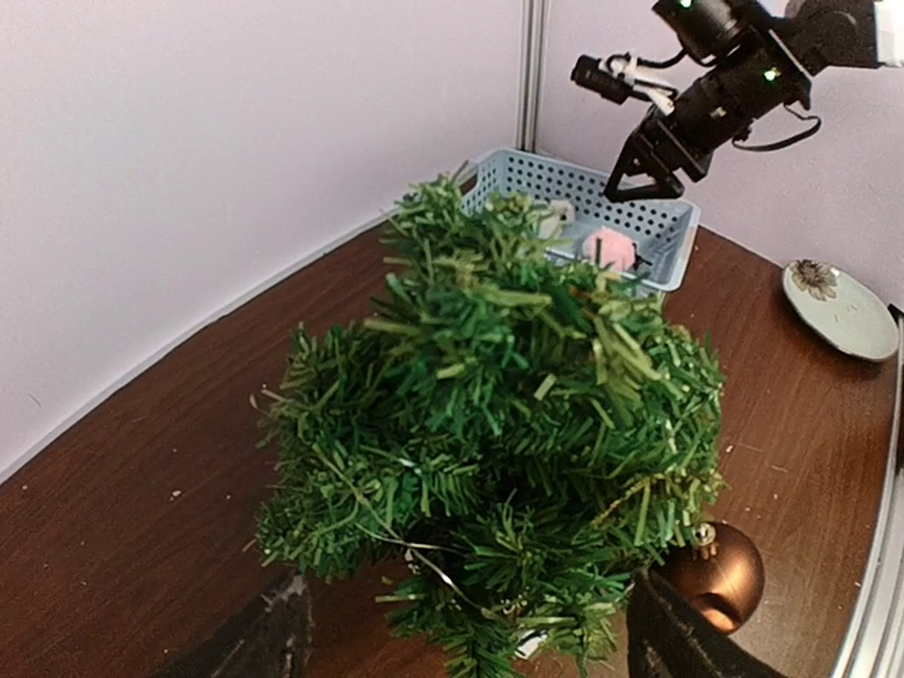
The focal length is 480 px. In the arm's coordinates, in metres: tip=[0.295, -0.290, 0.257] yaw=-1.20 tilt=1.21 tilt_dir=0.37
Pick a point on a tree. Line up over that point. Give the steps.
Tree: at (466, 637)
Where the gripper would land: (470, 659)
Offset right in the picture ≈ -0.001 m
Offset up in the picture ≈ 0.008 m
Picture right, in the arm's axes = (cos(yaw), sin(yaw)) = (cos(-1.20), sin(-1.20)) = (0.362, -0.932)
Picture up, in the arm's axes = (-sin(yaw), cos(yaw)) = (0.932, 0.362)
Move = offset right * picture right + offset up * picture up = -0.001 * (0.362, -0.932) + 0.008 * (0.932, 0.362) = (0.007, 0.004) m
Target = tip + move = (0.295, -0.290) + (0.007, 0.004) = (0.302, -0.286) m
Length of the move = sqrt(0.007^2 + 0.004^2) = 0.008 m
Lined up already (within 0.02 m)? 0.008 < 0.02, so yes
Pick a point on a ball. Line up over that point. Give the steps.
Ball: at (714, 572)
Where the gripper would land: (470, 659)
Offset right in the picture ≈ 0.088 m
Offset up in the picture ≈ 0.017 m
Picture right, in the arm's axes = (cos(yaw), sin(yaw)) = (cos(-1.20), sin(-1.20)) = (0.362, -0.932)
Picture up, in the arm's axes = (-sin(yaw), cos(yaw)) = (0.932, 0.362)
Move = offset right * picture right + offset up * picture up = 0.088 * (0.362, -0.932) + 0.017 * (0.932, 0.362) = (0.048, -0.076) m
Target = tip + move = (0.295, -0.290) + (0.048, -0.076) = (0.343, -0.366) m
Length of the move = sqrt(0.048^2 + (-0.076)^2) = 0.090 m
Lined up already (within 0.02 m)? 0.090 >= 0.02, so no
